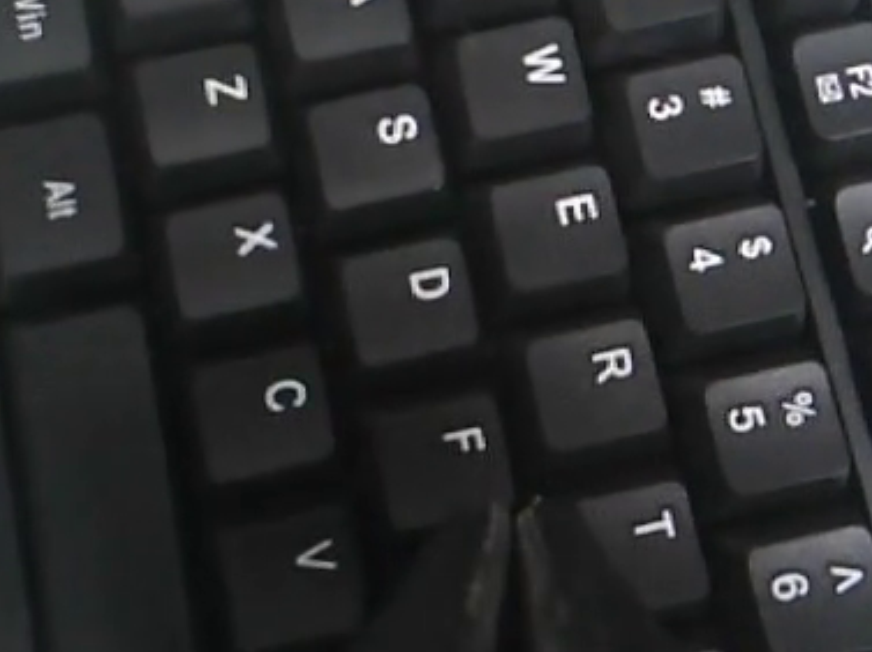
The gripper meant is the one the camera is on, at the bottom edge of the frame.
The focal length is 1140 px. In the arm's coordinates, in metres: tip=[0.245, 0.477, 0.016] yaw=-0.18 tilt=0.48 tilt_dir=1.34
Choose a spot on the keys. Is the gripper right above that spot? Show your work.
Keys: at (431, 119)
Where the gripper would land: (508, 636)
Offset right in the image ≈ -0.010 m
Offset up in the image ≈ 0.060 m
Image right, in the arm's axes = (cos(yaw), sin(yaw)) = (cos(-0.18), sin(-0.18)) = (0.984, -0.179)
Image up, in the arm's axes = (-sin(yaw), cos(yaw)) = (0.179, 0.984)
Move = offset right × image right + offset up × image up = -0.010 × (0.984, -0.179) + 0.060 × (0.179, 0.984) = (0.001, 0.061) m
Target = tip + move = (0.245, 0.477) + (0.001, 0.061) = (0.246, 0.538) m
Length of the move = √(0.001² + 0.061²) = 0.061 m
Lined up (within 0.02 m)? 0.061 ≥ 0.02, so no
